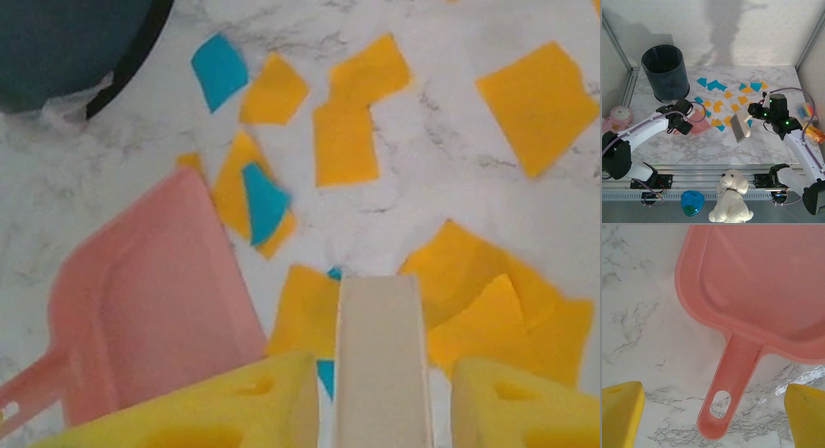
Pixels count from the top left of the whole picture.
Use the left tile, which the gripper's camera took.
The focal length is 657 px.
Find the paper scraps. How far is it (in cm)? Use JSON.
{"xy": [540, 105], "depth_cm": 31.2}
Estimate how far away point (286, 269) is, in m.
0.363
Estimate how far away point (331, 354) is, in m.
0.331
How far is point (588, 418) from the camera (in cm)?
7.0
